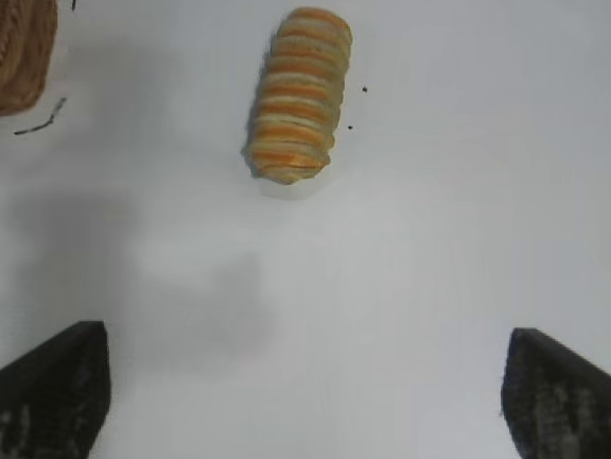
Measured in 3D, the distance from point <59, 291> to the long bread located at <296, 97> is one hundred ninety millimetres.
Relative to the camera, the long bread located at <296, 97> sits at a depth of three hundred eleven millimetres.
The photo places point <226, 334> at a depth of three hundred thirty-seven millimetres.
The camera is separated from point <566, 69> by three hundred forty-three millimetres.
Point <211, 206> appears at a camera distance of three hundred forty-five millimetres.
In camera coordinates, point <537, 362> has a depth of one hundred seven millimetres.
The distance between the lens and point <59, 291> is three hundred forty-five millimetres.
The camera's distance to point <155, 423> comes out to three hundred thirty-four millimetres.
